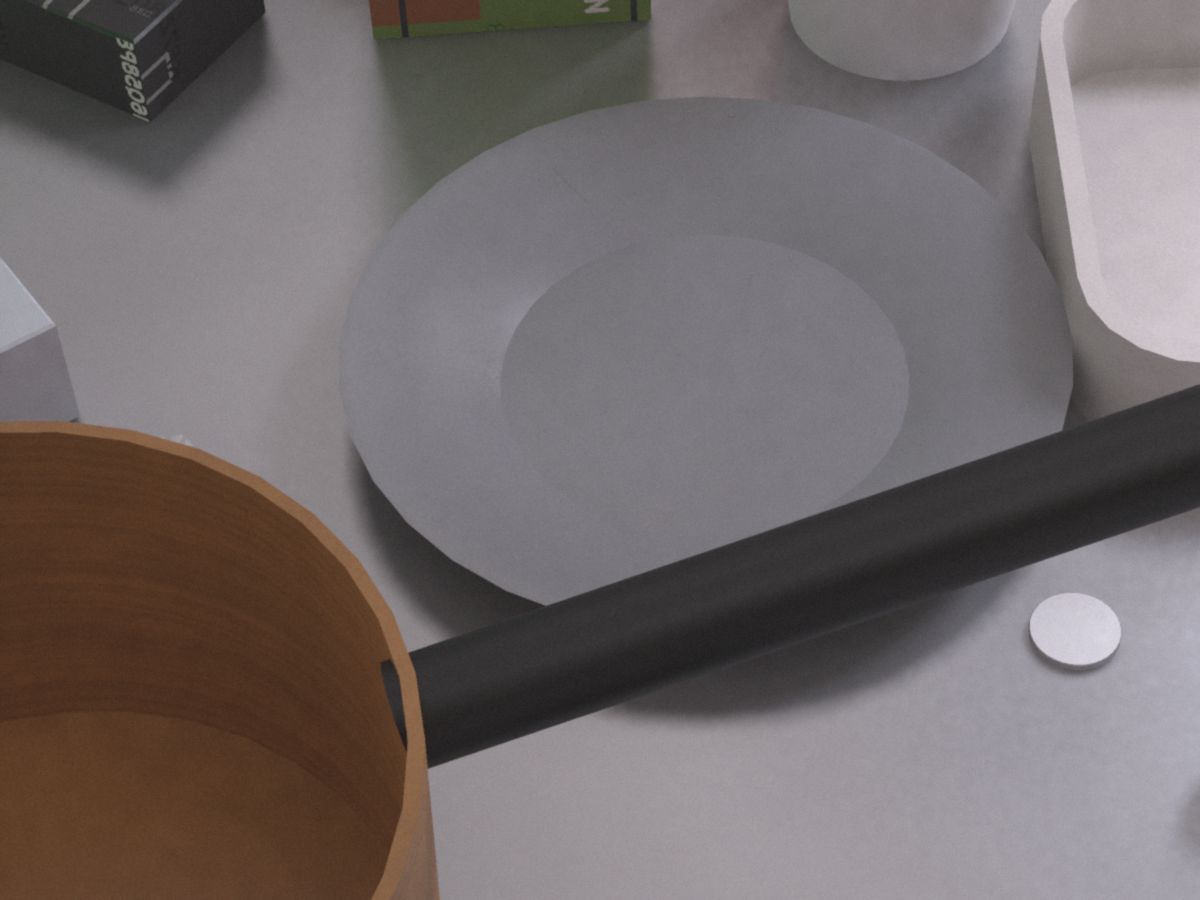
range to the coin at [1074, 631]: 24.2 inches
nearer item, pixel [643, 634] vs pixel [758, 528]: pixel [643, 634]
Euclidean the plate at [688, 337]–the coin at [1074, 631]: 4.9 inches
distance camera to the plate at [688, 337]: 26.6 inches
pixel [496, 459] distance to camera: 25.5 inches
